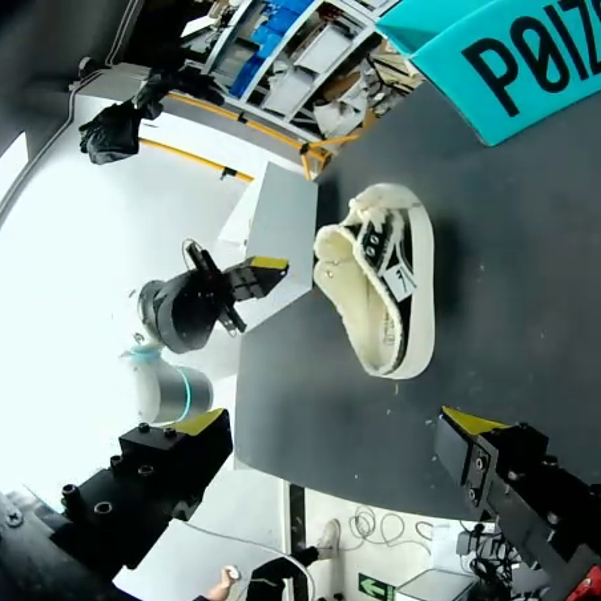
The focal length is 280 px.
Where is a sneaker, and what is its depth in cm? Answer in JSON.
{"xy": [374, 271], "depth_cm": 26.7}
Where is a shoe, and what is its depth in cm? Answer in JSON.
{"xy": [326, 545], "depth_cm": 126.5}
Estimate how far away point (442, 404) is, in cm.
26.0
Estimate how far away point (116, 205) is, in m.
1.26
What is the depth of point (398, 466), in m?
0.28
